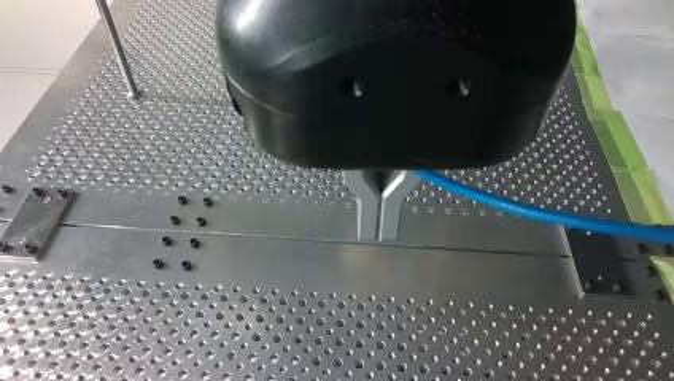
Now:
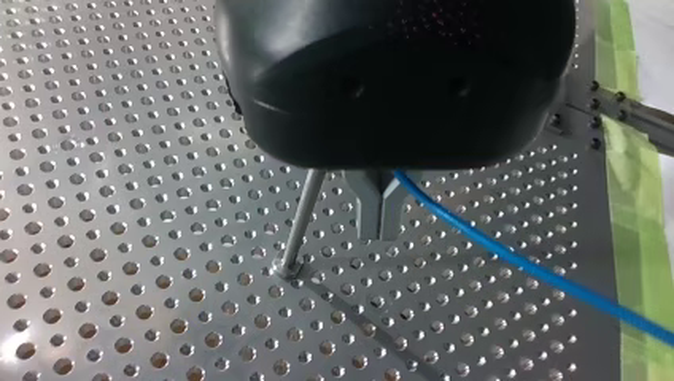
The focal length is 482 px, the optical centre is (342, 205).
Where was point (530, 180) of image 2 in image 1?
[626, 363]
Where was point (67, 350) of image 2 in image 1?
out of view
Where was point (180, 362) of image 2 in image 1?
out of view
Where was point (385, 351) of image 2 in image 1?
out of view
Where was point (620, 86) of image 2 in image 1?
[652, 215]
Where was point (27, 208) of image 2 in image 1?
out of view
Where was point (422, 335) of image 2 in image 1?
out of view
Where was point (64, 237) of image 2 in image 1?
out of view
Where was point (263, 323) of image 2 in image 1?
out of view
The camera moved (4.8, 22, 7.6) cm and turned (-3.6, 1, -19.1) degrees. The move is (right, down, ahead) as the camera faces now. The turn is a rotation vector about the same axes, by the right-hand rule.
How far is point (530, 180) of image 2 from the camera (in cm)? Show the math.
Same point in image 1: (626, 363)
Lens distortion: small
Corrected for the turn = (626, 363) rotated by (3.6, -1, 19.1) degrees = (548, 409)
Parallax in y = 409 - 180 = 229 px
Pixels from centre = 409 - 205 = 204 px
Depth = (focal length × move down - pixels from centre × move ahead) / parallax = (482 × 22 - 204 × 7.6) / 229 = (10604 - 1550.4) / 229 = 9053.6 / 229 = 39.5 cm
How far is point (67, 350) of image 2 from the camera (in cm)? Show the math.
Same point in image 1: out of view, so can't triangulate
Estimated depth ≈ 24.5 cm
